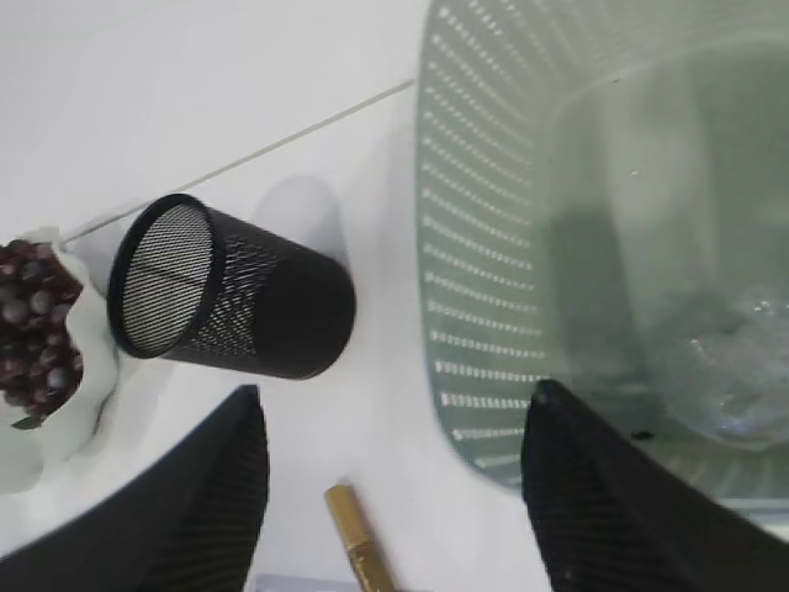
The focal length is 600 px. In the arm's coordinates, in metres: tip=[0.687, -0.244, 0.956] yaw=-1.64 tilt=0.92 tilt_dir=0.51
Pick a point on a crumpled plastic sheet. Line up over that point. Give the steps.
Crumpled plastic sheet: at (729, 355)
Where the gripper would land: (615, 428)
Gap right in the image ≈ 0.045 m
Gap up in the image ≈ 0.025 m
Image right, in the arm's axes = (cos(yaw), sin(yaw)) = (cos(-1.64), sin(-1.64)) = (-0.069, -0.998)
Image up, in the arm's axes = (-sin(yaw), cos(yaw)) = (0.998, -0.069)
Move = gap right · image right + gap up · image up = 0.045 · (-0.069, -0.998) + 0.025 · (0.998, -0.069) = (0.022, -0.047) m
Goal = tip + move = (0.687, -0.244) + (0.022, -0.047) = (0.709, -0.291) m
Length of the move = √(0.022² + (-0.047)²) = 0.052 m
Lined up before moving (within 0.02 m)? 0.052 ≥ 0.02, so no
